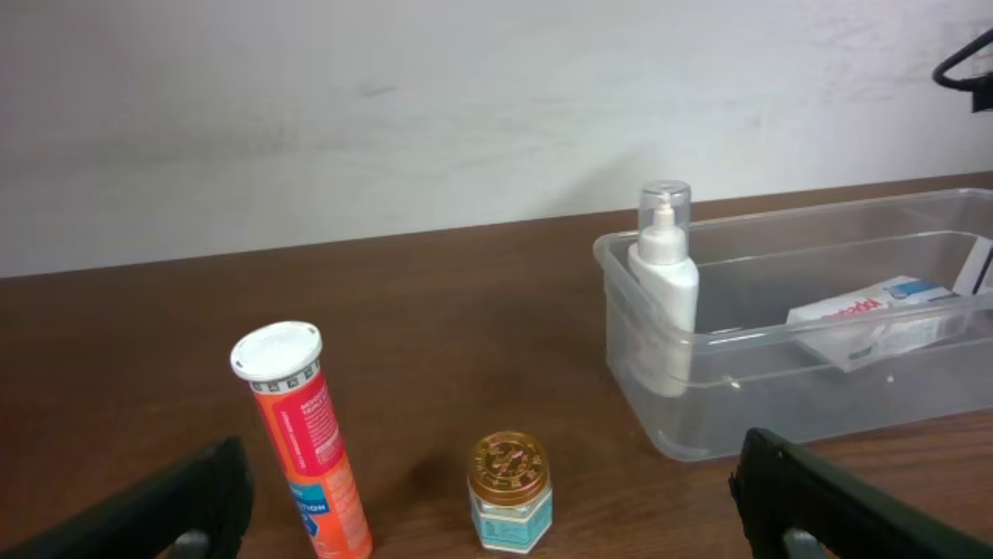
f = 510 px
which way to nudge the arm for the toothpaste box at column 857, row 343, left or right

The answer is right.

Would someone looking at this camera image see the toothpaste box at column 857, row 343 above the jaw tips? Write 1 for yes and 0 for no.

1.

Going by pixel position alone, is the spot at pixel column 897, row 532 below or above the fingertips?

The spot at pixel column 897, row 532 appears below the fingertips in the image.

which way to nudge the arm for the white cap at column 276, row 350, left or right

The answer is left.

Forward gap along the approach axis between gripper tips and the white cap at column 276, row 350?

The white cap at column 276, row 350 is 9.4 cm ahead.

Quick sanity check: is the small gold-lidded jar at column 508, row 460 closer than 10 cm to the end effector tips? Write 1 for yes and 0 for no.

0

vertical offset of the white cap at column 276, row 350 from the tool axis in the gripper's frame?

The up/down move of the end effector in its own frame that lines it up with the white cap at column 276, row 350 is 3.9 cm down.

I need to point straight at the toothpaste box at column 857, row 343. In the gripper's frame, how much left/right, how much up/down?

You'd move 18.5 cm to the right and 6.9 cm down.

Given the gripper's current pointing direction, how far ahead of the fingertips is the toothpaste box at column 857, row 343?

Still 14.6 cm.

